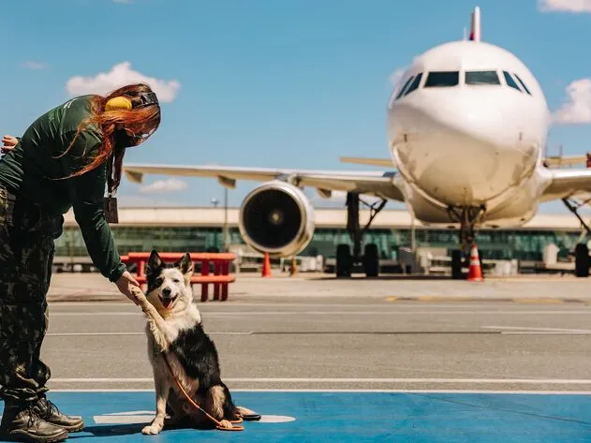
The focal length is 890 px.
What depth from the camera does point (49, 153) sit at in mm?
3819

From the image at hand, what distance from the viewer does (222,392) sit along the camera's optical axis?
4.07m

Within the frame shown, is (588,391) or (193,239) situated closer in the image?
(588,391)

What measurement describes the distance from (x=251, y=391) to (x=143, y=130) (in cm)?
206

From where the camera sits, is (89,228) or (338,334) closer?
(89,228)

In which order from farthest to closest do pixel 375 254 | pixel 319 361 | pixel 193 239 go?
pixel 193 239
pixel 375 254
pixel 319 361

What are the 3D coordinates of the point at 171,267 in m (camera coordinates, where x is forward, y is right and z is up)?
(4.06, -0.56, -0.21)

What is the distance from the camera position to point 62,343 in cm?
793

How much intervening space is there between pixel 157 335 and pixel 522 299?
433 inches

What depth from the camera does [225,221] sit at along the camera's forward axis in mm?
58773

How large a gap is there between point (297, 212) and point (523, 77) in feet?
17.5

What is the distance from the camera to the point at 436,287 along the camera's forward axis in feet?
55.9

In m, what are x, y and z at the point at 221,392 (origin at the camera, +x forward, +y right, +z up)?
(4.06, -0.34, -0.78)

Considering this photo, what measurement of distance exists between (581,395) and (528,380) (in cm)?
62

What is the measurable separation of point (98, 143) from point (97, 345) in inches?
174

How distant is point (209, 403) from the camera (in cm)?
403

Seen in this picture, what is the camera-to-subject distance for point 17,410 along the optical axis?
391cm

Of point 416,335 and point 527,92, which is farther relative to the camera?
point 527,92

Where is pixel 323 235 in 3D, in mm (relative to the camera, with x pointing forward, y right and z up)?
(62770, 1977, -989)

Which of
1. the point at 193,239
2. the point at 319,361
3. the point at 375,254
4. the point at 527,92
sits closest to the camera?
the point at 319,361

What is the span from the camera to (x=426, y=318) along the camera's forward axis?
34.2ft

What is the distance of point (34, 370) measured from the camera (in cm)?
401

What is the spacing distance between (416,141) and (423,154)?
27 centimetres
